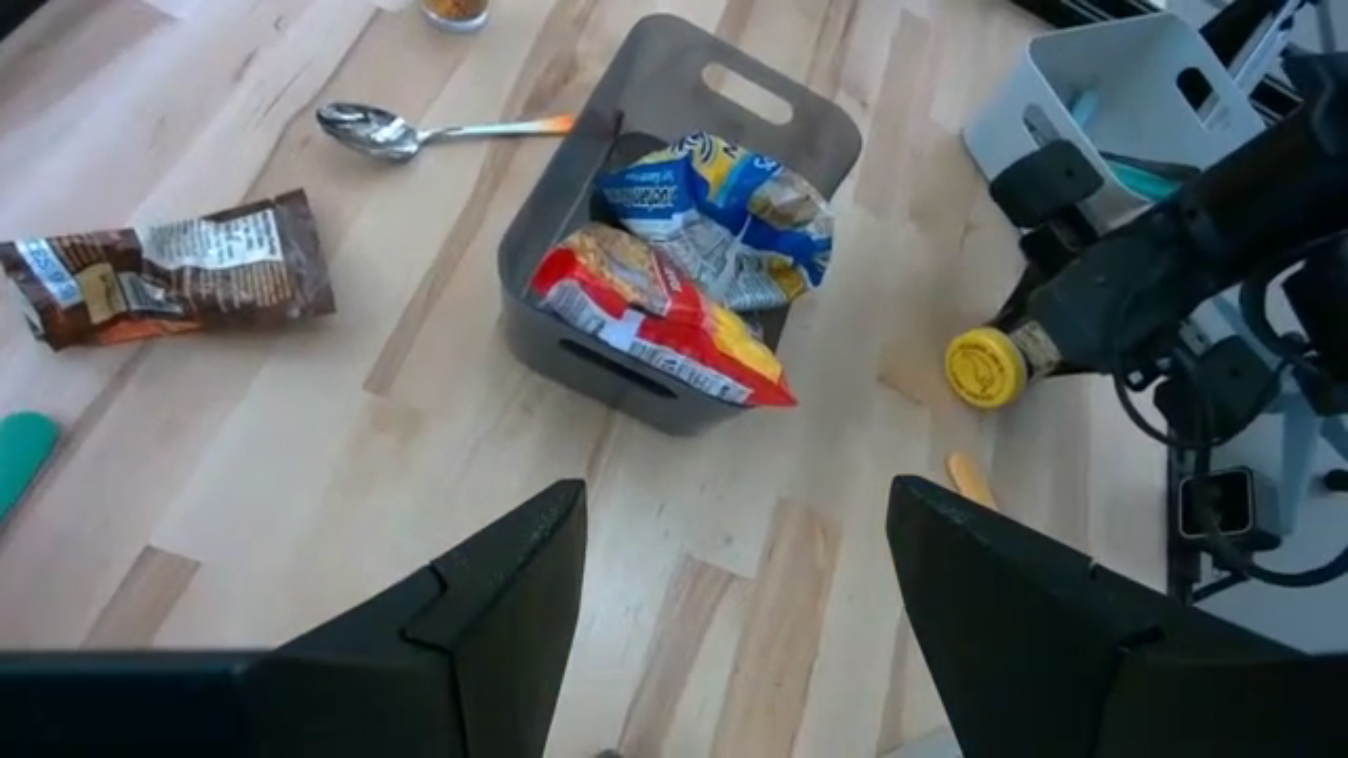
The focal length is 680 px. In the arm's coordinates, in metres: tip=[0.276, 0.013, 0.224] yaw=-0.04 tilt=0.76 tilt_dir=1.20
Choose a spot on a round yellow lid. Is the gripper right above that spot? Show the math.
Round yellow lid: pixel (984, 361)
Going straight down, the gripper lands at: (555, 595)
Gap right in the picture ~ 0.245 m
Gap up in the picture ~ 0.137 m
Picture right, in the arm's axes = (cos(yaw), sin(yaw)) = (cos(-0.04), sin(-0.04)) = (0.999, -0.040)
Picture up, in the arm's axes = (-sin(yaw), cos(yaw)) = (0.040, 0.999)
Move = gap right * picture right + gap up * picture up = 0.245 * (0.999, -0.040) + 0.137 * (0.040, 0.999) = (0.250, 0.127) m
New position = tip + move = (0.276, 0.013) + (0.250, 0.127) = (0.526, 0.140) m
Length of the move = sqrt(0.250**2 + 0.127**2) = 0.280 m
Lined up (within 0.02 m)? 0.280 >= 0.02, so no
